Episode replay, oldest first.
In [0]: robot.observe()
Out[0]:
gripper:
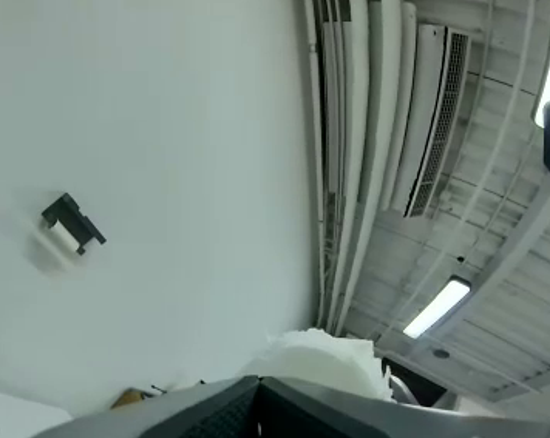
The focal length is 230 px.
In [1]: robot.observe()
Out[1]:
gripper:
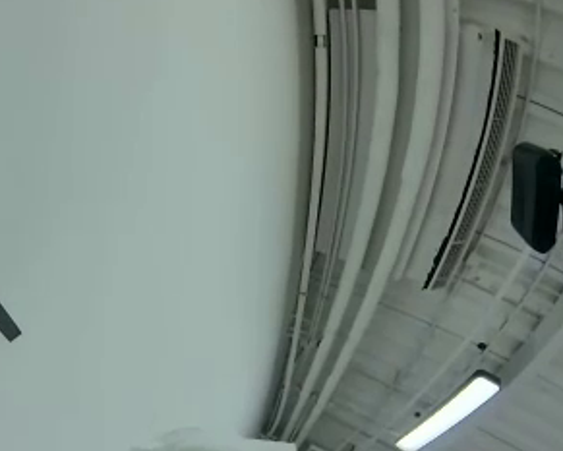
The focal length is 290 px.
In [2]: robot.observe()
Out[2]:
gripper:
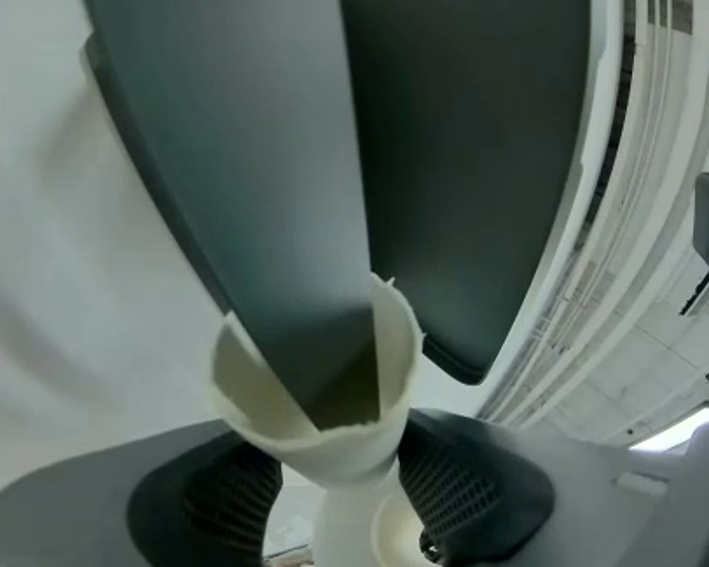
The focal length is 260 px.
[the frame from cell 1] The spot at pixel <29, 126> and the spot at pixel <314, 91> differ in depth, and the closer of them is the spot at pixel <29, 126>.
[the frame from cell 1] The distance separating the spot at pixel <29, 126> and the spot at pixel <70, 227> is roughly 0.6 feet.
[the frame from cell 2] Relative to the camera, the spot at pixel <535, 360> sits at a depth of 6.8 feet.
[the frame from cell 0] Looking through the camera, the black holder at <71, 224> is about 2.1 feet away.
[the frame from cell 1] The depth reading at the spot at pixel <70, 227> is 1.5 feet.
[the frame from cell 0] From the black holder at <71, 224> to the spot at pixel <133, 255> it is 1.0 feet.
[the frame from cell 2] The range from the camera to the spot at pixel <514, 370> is 7.8 feet.
